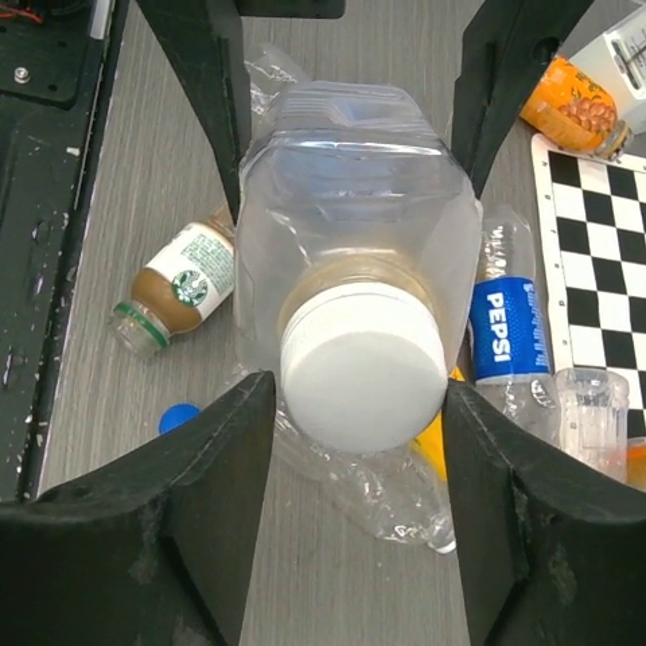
**Question:** Toward which side of the frame must the white cap located at (x=361, y=343) be moved to get to the bottle located at (x=183, y=283)? Say left or right.
**Answer:** left

**Question:** Suppose the bottle located at (x=183, y=283) doesn't move. Would the white cap located at (x=361, y=343) have to travel farther from the camera or closer to the camera to reach it?
**Answer:** farther

